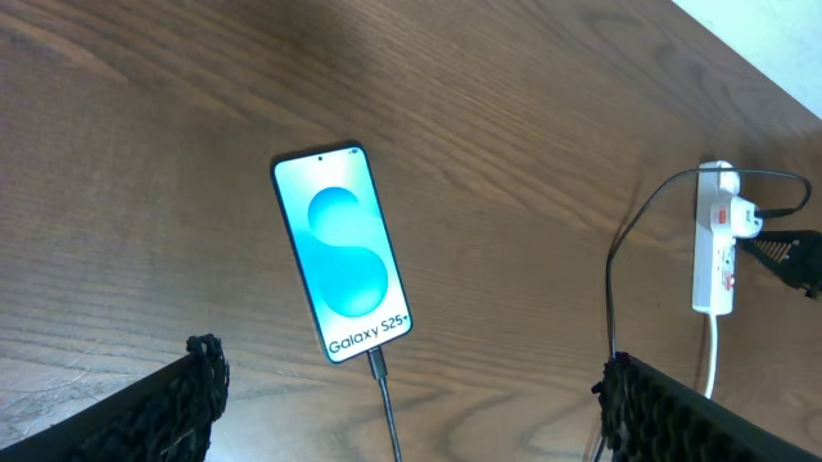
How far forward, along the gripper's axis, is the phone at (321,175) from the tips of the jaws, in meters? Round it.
0.23m.
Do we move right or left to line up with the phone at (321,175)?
Left.
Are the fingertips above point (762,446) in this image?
Yes.
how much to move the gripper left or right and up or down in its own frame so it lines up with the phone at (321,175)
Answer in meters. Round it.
Left: 0.07m, down: 0.03m.
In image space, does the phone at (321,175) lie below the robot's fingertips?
No.
